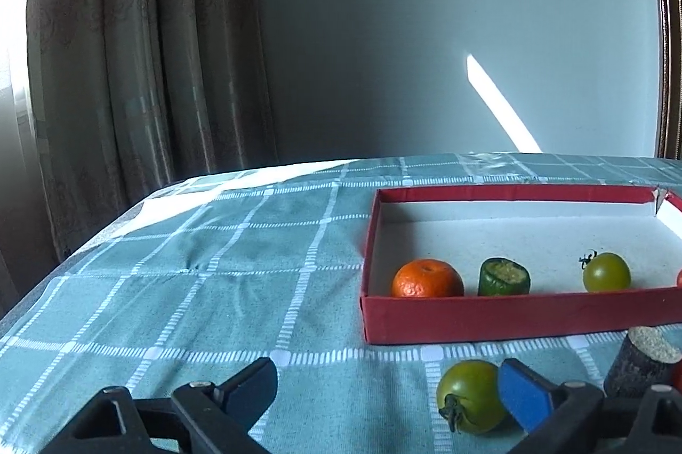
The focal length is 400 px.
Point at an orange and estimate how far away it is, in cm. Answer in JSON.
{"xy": [423, 276], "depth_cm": 23.3}
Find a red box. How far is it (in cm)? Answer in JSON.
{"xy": [541, 226], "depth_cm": 36.1}
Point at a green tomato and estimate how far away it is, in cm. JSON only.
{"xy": [607, 272], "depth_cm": 22.8}
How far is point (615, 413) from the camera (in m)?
0.08
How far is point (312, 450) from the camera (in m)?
0.17
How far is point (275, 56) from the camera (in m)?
1.14
